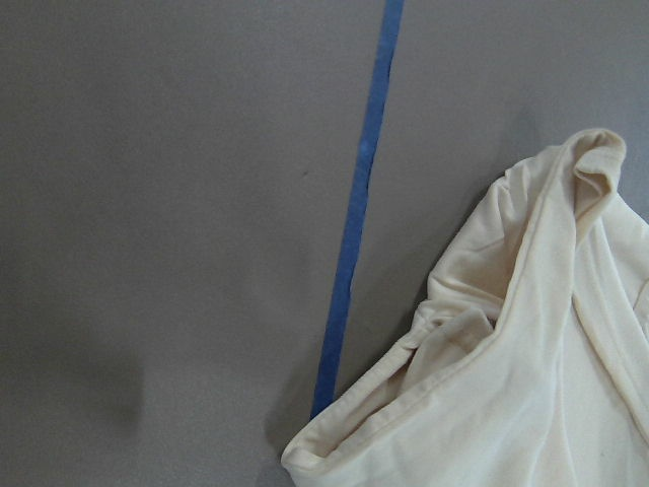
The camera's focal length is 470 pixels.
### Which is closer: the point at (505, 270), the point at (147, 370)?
point at (147, 370)

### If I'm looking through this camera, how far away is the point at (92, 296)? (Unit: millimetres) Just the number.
153

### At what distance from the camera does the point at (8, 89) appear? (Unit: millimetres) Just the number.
137

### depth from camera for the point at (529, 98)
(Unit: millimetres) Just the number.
263

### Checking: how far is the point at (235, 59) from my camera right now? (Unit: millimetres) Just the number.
174

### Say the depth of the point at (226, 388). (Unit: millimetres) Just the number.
179

